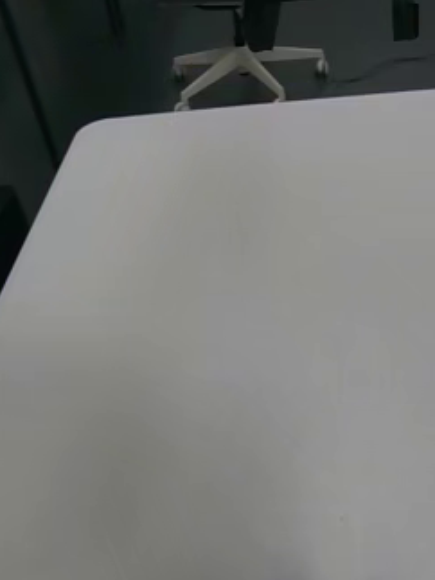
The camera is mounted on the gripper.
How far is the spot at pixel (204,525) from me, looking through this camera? approximately 560 mm
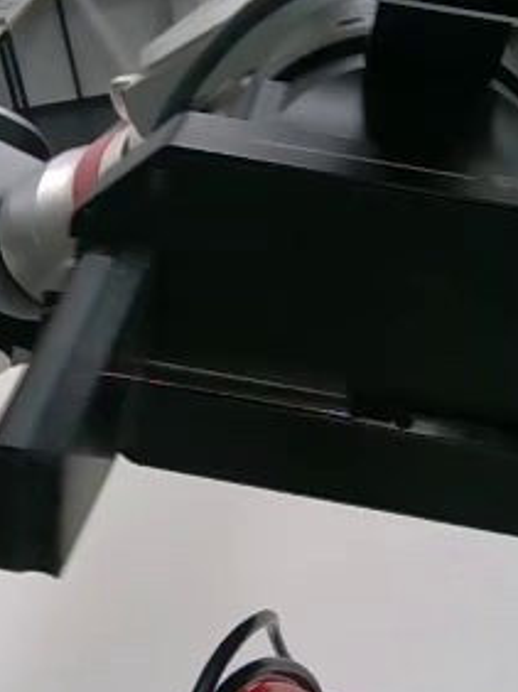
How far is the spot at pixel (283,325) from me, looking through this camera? approximately 174 mm
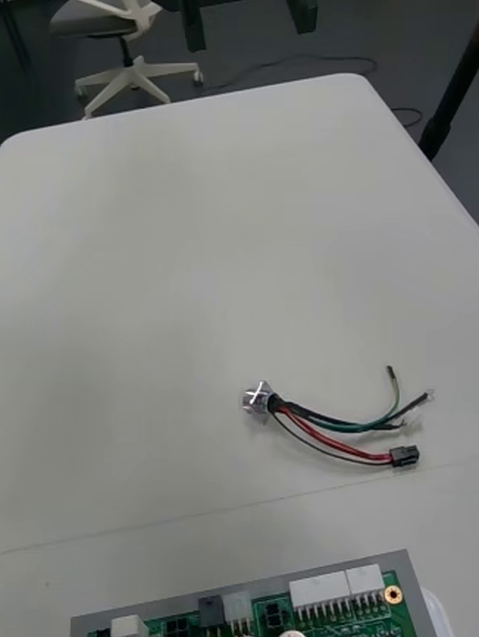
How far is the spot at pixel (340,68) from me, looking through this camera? approximately 2955 mm
